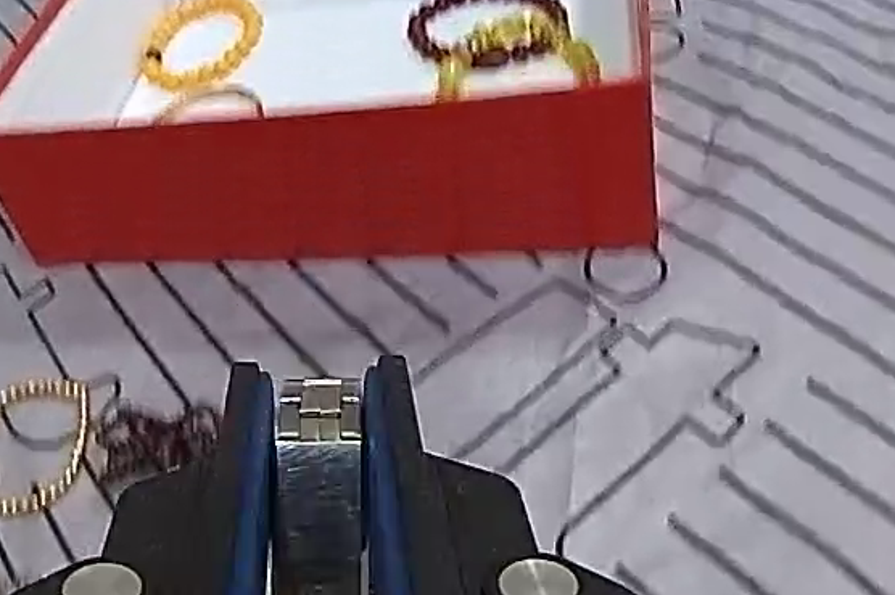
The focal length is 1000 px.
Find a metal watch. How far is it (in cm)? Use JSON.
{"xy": [319, 510], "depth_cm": 10.7}
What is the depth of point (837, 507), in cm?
21.5
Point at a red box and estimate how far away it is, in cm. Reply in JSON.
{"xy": [346, 168], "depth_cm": 29.9}
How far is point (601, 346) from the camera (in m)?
0.277
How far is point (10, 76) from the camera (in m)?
0.365
